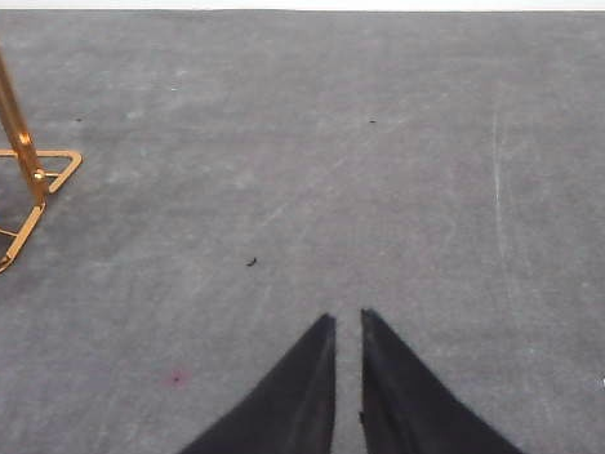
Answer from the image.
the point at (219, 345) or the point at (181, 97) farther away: the point at (181, 97)
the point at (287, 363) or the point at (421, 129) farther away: the point at (421, 129)
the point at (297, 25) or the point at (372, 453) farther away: the point at (297, 25)
